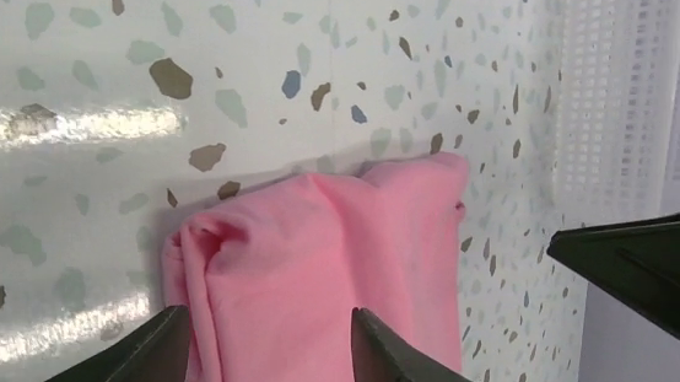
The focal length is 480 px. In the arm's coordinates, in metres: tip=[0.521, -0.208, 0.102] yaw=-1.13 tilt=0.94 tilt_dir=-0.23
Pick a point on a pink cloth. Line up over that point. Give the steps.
Pink cloth: at (271, 268)
Spot straight below the gripper: (144, 266)
Offset right in the picture ≈ 0.055 m
Offset up in the picture ≈ -0.005 m
Picture right, in the arm's axes = (cos(yaw), sin(yaw)) = (cos(-1.13), sin(-1.13)) = (0.427, -0.904)
Picture up, in the arm's axes = (-sin(yaw), cos(yaw)) = (0.904, 0.427)
Move = offset right * picture right + offset up * picture up = 0.055 * (0.427, -0.904) + (-0.005) * (0.904, 0.427) = (0.019, -0.052) m
New position = tip + move = (0.521, -0.208) + (0.019, -0.052) = (0.540, -0.260) m
Distance to move = sqrt(0.019^2 + (-0.052)^2) = 0.055 m
Already lined up (within 0.02 m)? 0.055 >= 0.02, so no
